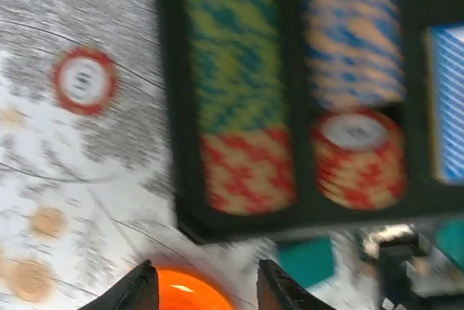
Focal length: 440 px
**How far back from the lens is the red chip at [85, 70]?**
about 25.5 cm

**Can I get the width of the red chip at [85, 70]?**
about 3.8 cm

